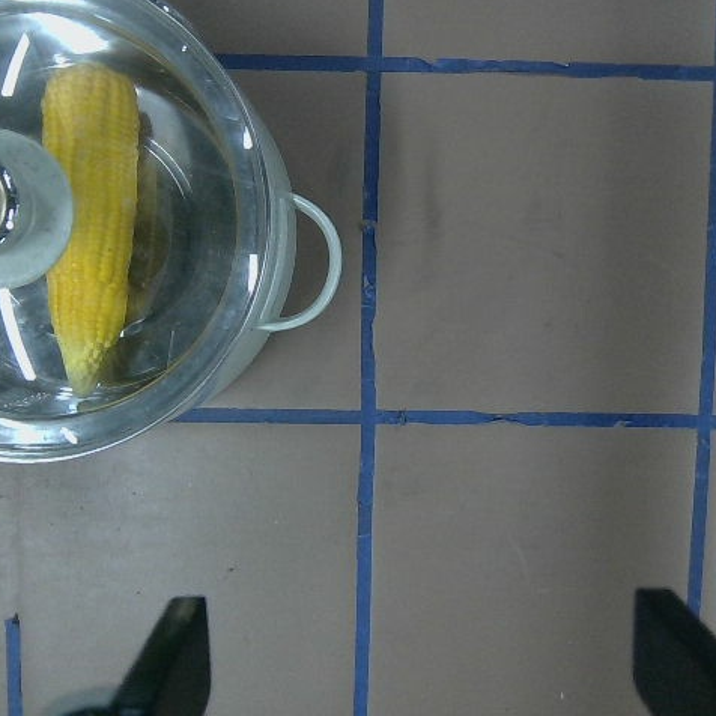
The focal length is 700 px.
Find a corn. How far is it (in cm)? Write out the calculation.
Position in the image: (92, 118)
Opposite edges: (89, 63), (98, 379)
Size in pixels = √((98 − 89)² + (379 − 63)²) = 316 px
Real size ≈ 17.1 cm
Distance from the camera = focal length × real size ÷ size in pixels = 700 × 17.1 ÷ 316 = 37.9 cm
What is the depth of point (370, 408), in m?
0.480
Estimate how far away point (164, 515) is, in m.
0.479
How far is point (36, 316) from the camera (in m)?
0.381
